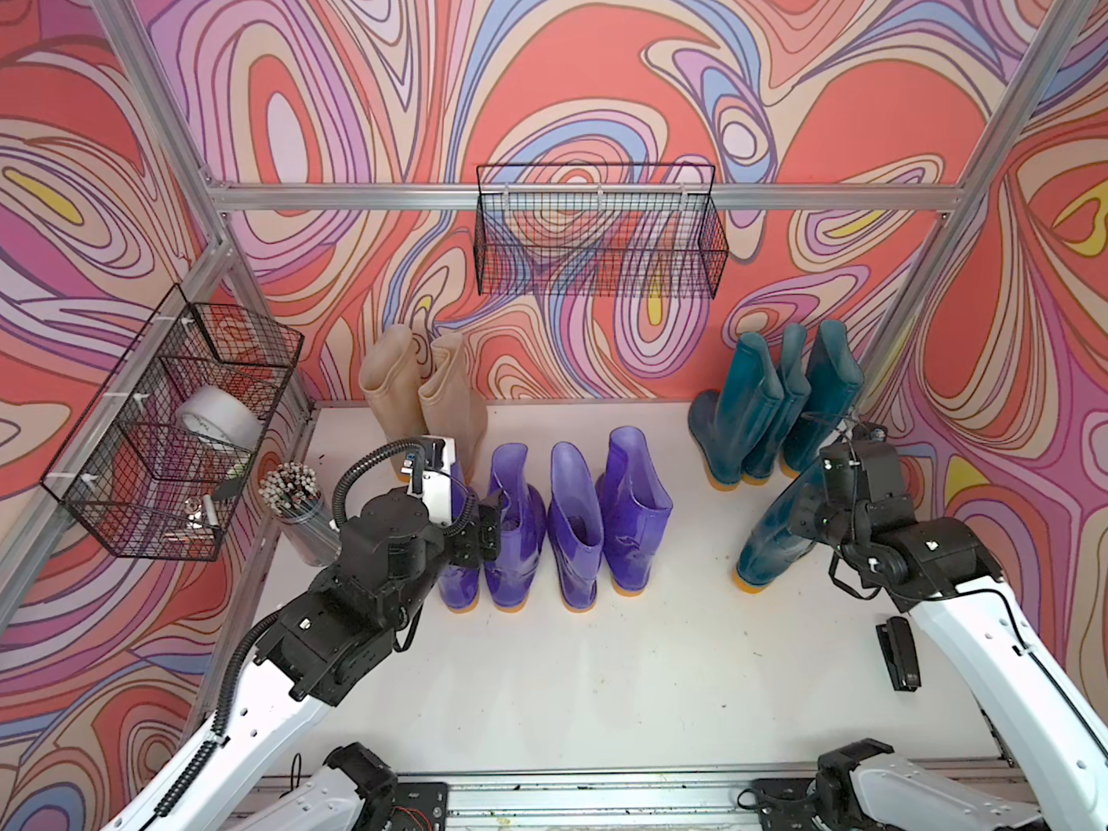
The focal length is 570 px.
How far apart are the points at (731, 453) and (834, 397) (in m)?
0.18
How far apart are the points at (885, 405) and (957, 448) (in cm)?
23.2
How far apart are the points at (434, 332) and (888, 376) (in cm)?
91.2
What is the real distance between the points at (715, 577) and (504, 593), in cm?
35.8
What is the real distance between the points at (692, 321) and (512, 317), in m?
0.35
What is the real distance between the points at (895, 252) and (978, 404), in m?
0.30
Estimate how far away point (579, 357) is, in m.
1.20
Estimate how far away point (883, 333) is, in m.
1.11
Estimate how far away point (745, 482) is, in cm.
109.5
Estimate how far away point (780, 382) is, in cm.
88.9
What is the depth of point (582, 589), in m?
0.86
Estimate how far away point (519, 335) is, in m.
1.15
